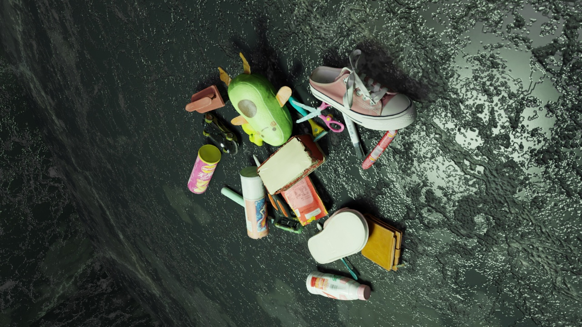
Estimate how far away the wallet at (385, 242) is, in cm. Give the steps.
Endpoints: (365, 214), (403, 266)
Physical size ≈ 15.7 cm
Apparent size = √((403 − 365)² + (266 − 214)²) = 64 px
Focal length ≈ 420 px
Depth = focal length × physical size / apparent size = 420 × 15.7 / 64 = 103.0 cm
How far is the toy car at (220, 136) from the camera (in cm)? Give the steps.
Endpoints: (203, 119), (237, 152)
Physical size ≈ 14.2 cm
Apparent size = √((237 − 203)² + (152 − 119)²) = 47 px
Depth = focal length × physical size / apparent size = 420 × 14.2 / 47 = 126.9 cm
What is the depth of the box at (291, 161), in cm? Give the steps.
Endpoints: (264, 186), (316, 142)
Physical size ≈ 16.6 cm
Apparent size = √((316 − 264)² + (186 − 142)²) = 68 px
Depth = focal length × physical size / apparent size = 420 × 16.6 / 68 = 102.5 cm
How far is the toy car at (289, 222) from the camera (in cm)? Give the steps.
Endpoints: (272, 219), (303, 229)
Physical size ≈ 9.5 cm
Apparent size = √((303 − 272)² + (229 − 219)²) = 33 px
Depth = focal length × physical size / apparent size = 420 × 9.5 / 33 = 120.9 cm
